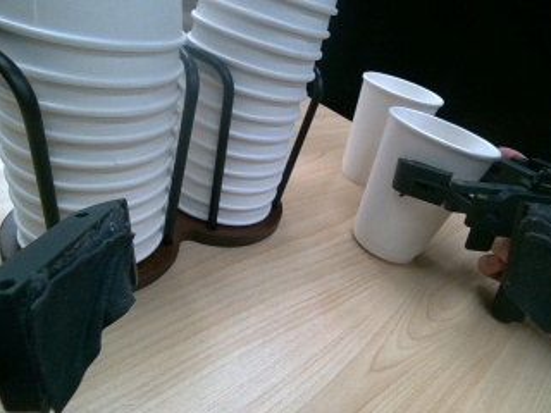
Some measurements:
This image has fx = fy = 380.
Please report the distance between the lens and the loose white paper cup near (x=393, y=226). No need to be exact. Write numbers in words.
Twenty-nine centimetres.
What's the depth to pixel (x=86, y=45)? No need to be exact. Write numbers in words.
Fourteen centimetres.
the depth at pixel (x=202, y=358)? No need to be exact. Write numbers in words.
Twenty centimetres.
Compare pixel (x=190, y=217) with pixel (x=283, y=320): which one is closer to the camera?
Pixel (x=283, y=320).
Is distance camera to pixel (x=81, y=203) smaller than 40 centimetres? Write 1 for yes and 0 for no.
1
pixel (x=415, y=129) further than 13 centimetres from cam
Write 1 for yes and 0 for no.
1
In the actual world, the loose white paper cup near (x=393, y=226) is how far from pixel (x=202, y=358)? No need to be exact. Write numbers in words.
Seventeen centimetres.
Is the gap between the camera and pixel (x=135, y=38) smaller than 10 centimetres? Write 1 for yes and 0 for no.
0
